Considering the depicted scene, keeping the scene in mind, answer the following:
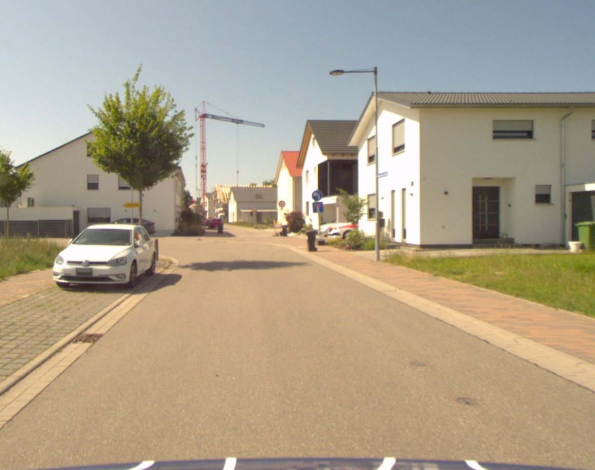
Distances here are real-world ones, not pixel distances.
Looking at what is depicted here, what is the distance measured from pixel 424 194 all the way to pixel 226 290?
1120 centimetres

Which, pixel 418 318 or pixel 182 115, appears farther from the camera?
pixel 182 115

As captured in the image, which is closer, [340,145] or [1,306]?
[1,306]

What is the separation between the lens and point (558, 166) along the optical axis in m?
20.3

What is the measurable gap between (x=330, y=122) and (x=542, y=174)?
74.2 feet

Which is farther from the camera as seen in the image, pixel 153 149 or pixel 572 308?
pixel 153 149

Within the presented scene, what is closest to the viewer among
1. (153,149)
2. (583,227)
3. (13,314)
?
(13,314)

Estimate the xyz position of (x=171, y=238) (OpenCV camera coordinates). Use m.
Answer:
(-9.58, 0.27, 34.05)

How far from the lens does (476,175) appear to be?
65.1 ft

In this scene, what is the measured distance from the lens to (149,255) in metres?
12.2

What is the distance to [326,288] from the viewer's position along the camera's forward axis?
11.2 metres

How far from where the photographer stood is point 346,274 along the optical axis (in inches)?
545

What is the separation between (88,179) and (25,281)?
28.9 meters

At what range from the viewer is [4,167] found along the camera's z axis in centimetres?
2472

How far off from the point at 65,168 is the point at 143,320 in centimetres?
3510

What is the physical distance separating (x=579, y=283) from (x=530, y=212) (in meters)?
8.80

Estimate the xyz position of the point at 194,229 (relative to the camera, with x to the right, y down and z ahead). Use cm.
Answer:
(-943, -47, 4085)

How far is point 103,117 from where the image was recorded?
14229 millimetres

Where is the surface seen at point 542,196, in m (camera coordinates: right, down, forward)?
(9.56, -1.56, 20.38)

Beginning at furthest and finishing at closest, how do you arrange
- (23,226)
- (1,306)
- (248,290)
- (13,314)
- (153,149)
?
(23,226) → (153,149) → (248,290) → (1,306) → (13,314)

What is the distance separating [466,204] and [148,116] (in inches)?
507

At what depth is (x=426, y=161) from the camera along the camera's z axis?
768 inches

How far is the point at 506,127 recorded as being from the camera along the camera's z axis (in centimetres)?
2004
